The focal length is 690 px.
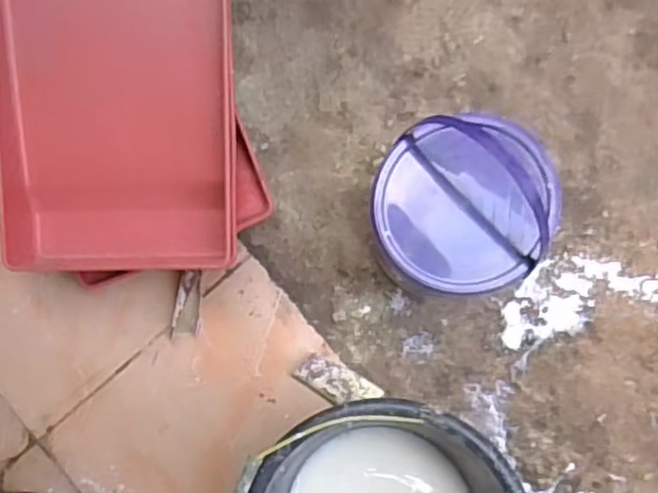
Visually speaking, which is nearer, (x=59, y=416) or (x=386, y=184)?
(x=386, y=184)

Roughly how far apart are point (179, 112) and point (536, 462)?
62.3cm

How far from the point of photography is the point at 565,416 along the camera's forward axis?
2.947ft

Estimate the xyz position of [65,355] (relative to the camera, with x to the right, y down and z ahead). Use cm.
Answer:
(-37.4, 15.5, 92.8)

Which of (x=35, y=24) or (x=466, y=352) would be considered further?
(x=466, y=352)

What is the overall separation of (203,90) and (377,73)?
24.6 cm

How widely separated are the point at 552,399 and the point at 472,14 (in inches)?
19.87

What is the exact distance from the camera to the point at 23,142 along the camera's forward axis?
0.83 metres

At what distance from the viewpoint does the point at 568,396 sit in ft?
2.96

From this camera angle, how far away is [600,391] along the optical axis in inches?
35.49

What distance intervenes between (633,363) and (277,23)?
24.97 inches

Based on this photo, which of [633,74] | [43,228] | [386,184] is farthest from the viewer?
[633,74]

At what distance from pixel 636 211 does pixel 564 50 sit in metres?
0.22

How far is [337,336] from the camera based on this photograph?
0.92 m

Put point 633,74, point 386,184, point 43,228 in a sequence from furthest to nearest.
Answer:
point 633,74 > point 43,228 > point 386,184

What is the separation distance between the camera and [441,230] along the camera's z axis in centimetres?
77.7

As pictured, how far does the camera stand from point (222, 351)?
918 mm

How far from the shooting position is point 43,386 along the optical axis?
3.009ft

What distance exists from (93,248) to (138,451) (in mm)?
284

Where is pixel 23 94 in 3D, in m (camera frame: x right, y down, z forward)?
(-0.370, -0.179, 0.824)

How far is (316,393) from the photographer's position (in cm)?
89.3

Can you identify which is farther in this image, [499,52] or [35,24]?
[499,52]

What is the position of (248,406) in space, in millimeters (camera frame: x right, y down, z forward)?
(-112, 218, 908)
